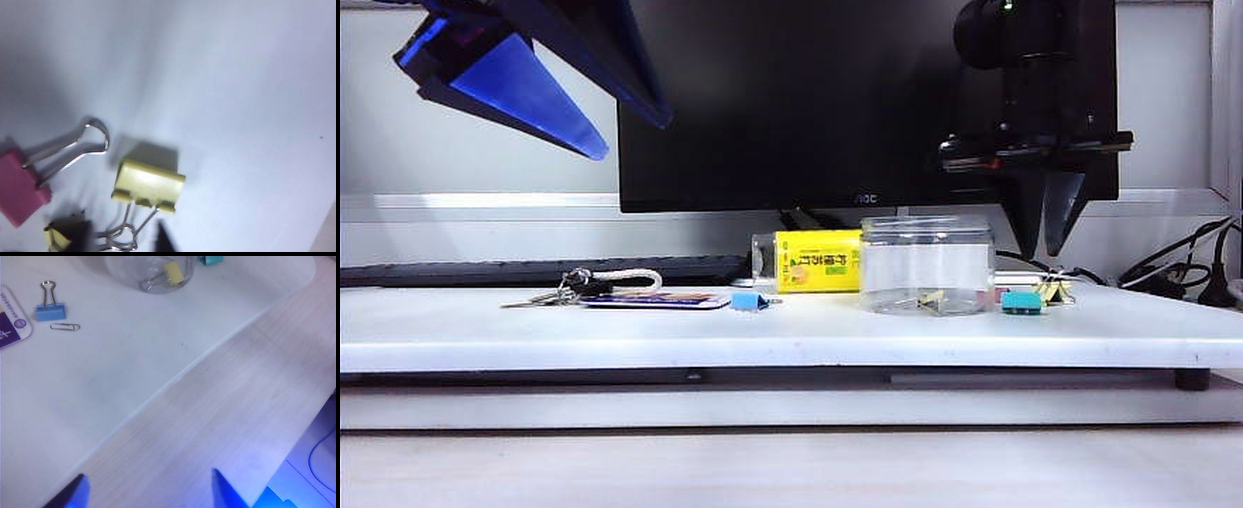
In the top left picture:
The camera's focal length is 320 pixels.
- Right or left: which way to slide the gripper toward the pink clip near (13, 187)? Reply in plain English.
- I'd say left.
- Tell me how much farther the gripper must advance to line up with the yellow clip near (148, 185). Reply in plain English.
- 28 mm in the pointing direction.
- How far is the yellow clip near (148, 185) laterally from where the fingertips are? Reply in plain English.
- It comes to 5 mm to the right.
